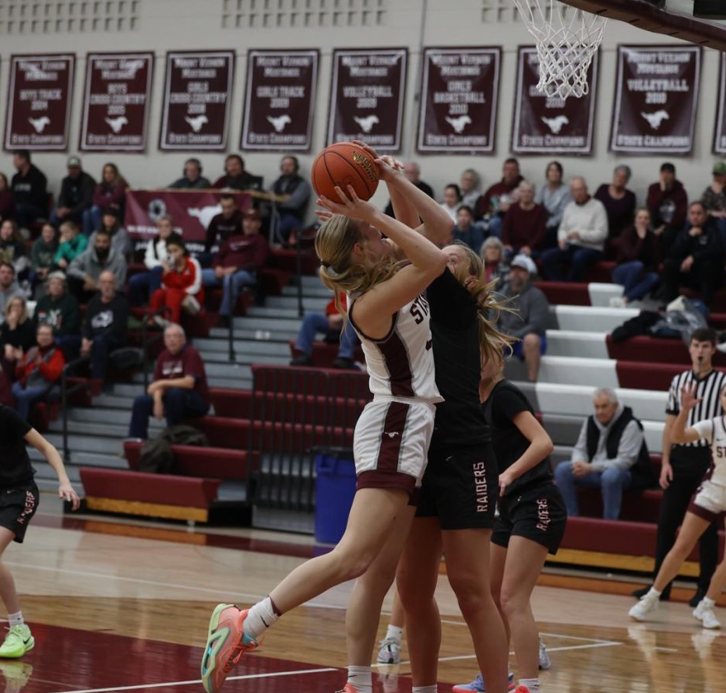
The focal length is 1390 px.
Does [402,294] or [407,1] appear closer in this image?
[402,294]

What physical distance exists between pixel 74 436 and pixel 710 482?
8.72m

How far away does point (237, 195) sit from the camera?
18.3 meters

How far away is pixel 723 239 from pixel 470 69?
4.73 metres

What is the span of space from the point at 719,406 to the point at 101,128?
1285 cm

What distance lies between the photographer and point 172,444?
48.5ft

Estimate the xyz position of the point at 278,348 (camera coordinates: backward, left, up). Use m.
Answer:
(-16.89, 1.02, -0.02)

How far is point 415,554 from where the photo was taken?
520cm

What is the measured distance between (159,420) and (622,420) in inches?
216

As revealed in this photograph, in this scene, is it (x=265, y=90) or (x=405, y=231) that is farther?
(x=265, y=90)

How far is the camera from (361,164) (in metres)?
4.83

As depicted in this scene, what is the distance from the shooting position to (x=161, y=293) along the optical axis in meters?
17.0

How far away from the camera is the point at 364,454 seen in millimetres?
4916

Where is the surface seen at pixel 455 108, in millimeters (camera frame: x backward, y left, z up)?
(-18447, -1216, 3135)

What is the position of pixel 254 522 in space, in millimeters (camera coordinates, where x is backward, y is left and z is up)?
(-14312, 1119, -1808)

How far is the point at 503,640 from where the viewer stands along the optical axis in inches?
200

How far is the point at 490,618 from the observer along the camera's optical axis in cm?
505

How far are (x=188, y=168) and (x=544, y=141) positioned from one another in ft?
16.2

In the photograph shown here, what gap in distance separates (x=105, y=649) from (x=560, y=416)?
756 centimetres

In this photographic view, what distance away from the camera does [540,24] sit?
1519cm

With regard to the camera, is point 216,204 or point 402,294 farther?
point 216,204

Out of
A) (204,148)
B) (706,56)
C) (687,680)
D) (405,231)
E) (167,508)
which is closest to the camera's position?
(405,231)

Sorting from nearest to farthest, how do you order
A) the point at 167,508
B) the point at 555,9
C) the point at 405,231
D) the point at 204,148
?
1. the point at 405,231
2. the point at 555,9
3. the point at 167,508
4. the point at 204,148
